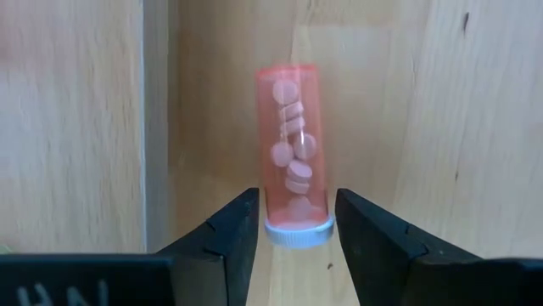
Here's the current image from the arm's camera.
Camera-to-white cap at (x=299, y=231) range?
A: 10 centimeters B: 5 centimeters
A

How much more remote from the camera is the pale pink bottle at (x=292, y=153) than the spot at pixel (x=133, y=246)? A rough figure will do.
2 centimeters.

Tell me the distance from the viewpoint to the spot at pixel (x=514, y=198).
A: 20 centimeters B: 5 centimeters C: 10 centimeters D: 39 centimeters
C

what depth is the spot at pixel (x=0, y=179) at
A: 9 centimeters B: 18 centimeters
A

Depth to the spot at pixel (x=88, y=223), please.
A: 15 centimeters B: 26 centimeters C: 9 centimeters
C

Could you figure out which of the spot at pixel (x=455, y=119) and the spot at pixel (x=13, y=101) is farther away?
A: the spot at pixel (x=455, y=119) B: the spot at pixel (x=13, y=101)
A

